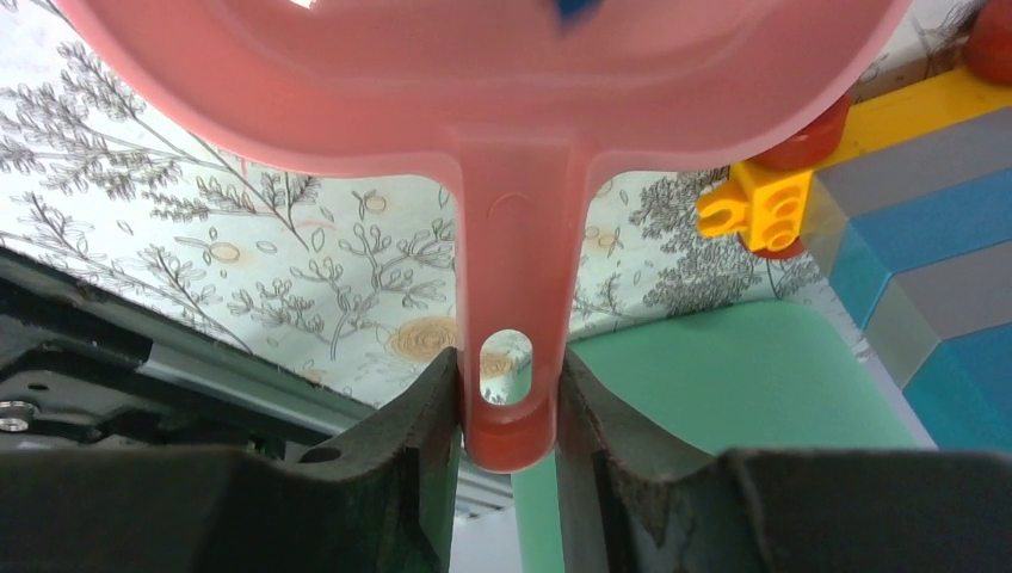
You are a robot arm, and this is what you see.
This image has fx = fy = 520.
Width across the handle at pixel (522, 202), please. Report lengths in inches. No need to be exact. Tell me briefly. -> 1 inch wide.
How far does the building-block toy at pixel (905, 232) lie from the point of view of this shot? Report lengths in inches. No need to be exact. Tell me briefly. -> About 5 inches.
